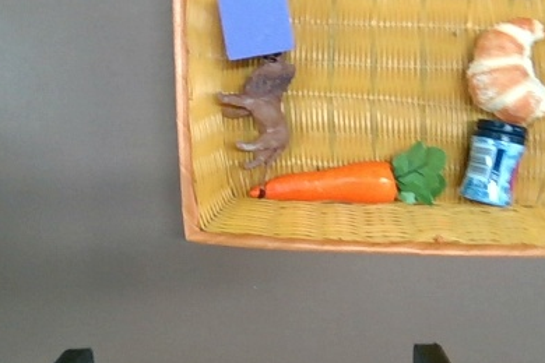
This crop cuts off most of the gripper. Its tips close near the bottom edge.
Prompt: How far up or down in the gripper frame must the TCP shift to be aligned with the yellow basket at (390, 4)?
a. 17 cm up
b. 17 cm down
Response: a

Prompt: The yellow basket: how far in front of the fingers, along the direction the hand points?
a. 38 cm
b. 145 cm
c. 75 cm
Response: a

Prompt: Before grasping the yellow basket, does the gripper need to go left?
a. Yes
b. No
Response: b

